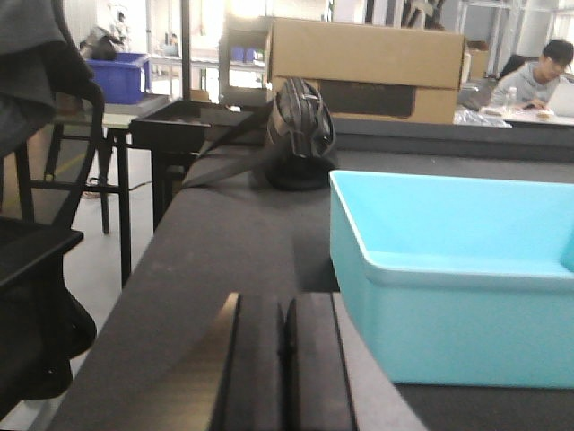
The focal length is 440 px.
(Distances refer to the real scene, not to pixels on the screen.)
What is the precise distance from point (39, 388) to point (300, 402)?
38.21 inches

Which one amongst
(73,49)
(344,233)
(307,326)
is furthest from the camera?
(73,49)

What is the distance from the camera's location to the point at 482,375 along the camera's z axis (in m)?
0.334

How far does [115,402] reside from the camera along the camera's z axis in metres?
0.309

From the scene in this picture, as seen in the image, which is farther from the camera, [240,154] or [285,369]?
[240,154]

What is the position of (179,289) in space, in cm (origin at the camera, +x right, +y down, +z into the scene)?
(-9.7, 9.6, 45.3)

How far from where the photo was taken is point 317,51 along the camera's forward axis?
1066mm

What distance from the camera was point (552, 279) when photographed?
296mm

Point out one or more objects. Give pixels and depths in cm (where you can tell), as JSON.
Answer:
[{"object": "blue bin", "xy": [457, 268]}, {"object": "black chair", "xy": [35, 228]}, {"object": "black bag", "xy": [295, 135], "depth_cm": 71.6}, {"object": "cardboard box", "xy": [368, 67], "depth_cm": 108.3}]

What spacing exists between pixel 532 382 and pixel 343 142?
2.704 ft

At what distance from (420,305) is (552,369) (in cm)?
12.5

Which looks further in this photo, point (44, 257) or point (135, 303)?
point (44, 257)

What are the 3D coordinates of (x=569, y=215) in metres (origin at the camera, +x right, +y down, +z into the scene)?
(0.350, 0.024, 0.533)

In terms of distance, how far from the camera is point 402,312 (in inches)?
12.08

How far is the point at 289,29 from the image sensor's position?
1.051 meters

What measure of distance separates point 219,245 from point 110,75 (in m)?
1.292

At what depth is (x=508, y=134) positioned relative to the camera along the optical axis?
1.119 m

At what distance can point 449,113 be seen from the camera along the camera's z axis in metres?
1.125
